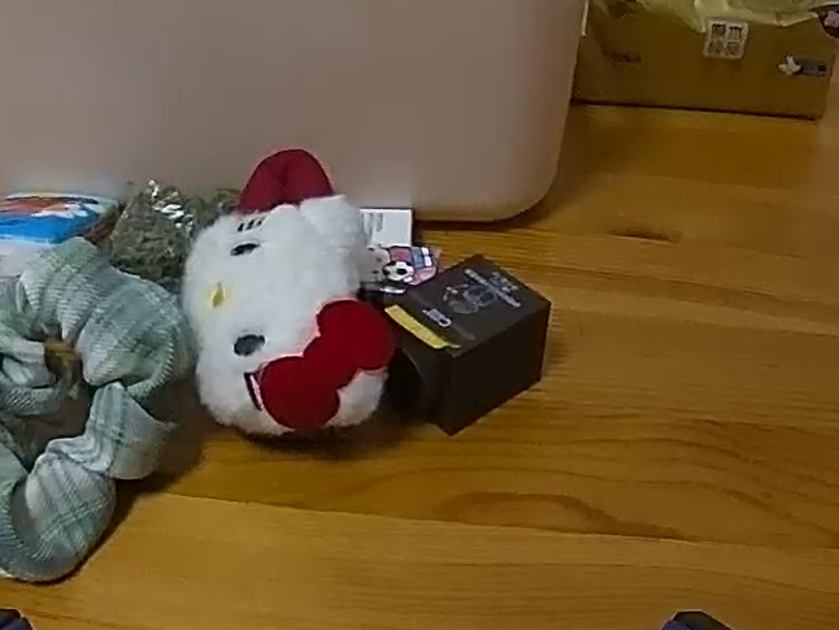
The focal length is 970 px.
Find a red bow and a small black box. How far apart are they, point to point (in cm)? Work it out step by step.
Red bow: at (300, 387), depth ≈ 24.7 cm
Small black box: at (473, 329), depth ≈ 27.2 cm
Difference in the image plane ≈ 5.0 cm
Depth difference = 27.2 - 24.7 = 2.5 cm
Distance = √(difference in the image plane² + depth difference²) = √(5.0² + 2.5²) = 5.6 cm
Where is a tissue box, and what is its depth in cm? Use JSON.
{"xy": [682, 30], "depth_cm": 40.0}
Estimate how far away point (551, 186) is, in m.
0.38
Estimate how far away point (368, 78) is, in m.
0.30
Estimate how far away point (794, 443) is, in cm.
27.9
